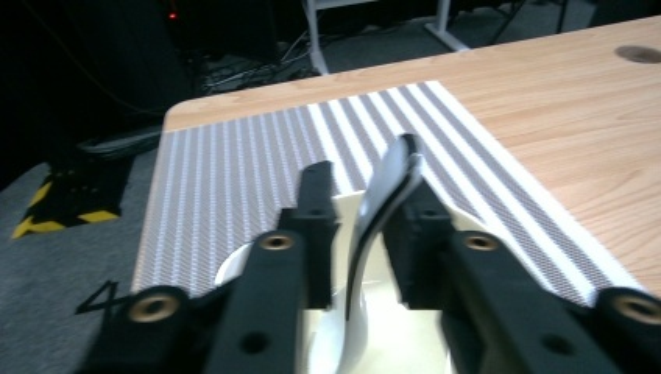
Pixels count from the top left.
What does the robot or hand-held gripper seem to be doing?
Handling a spoon over a bowl
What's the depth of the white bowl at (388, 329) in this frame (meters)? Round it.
0.19
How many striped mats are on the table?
One
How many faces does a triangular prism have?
A triangular prism has five faces.
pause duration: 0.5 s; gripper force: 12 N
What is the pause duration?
0.5 s
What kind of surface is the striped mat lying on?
A light wooden table
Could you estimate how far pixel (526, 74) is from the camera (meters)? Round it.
0.38
